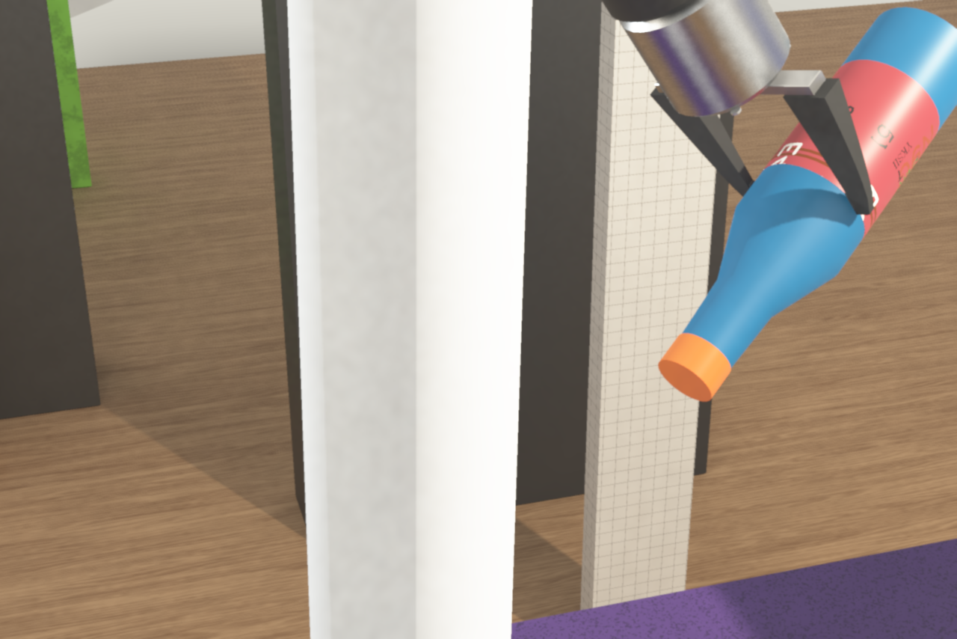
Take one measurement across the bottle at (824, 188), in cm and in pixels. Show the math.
Physical size ≈ 23.6 cm
Opposite edges: (676, 389), (948, 22)
Apparent size = √((948 - 676)² + (389 - 22)²) = 457 px
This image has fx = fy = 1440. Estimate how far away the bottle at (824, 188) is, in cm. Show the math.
Distance = focal length · physical size / apparent size = 1440 · 23.6 / 457 = 74.4 cm
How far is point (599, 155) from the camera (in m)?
1.762
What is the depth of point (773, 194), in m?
0.697
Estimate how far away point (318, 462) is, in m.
0.449
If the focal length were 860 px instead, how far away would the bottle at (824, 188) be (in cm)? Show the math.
Distance = focal length · physical size / apparent size = 860 · 23.6 / 457 = 44.4 cm
